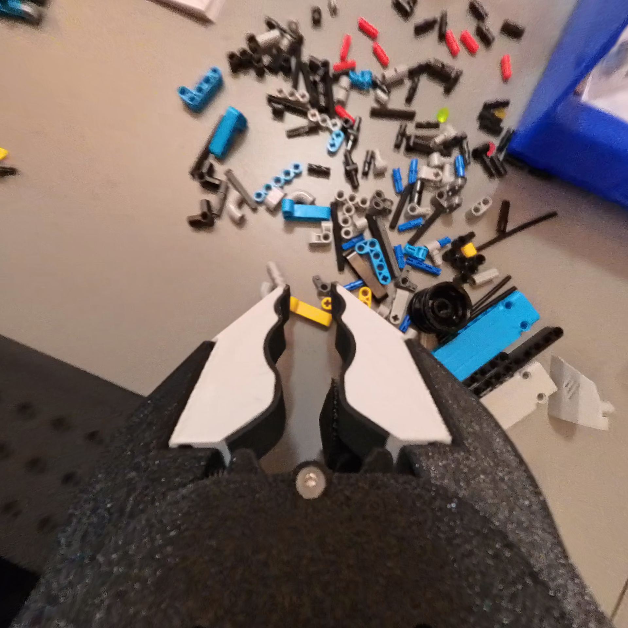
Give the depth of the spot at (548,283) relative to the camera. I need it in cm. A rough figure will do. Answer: 18
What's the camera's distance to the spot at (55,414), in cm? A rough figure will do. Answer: 16
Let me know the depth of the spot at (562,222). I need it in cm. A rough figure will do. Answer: 18
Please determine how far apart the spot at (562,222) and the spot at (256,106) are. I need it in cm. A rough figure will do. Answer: 23
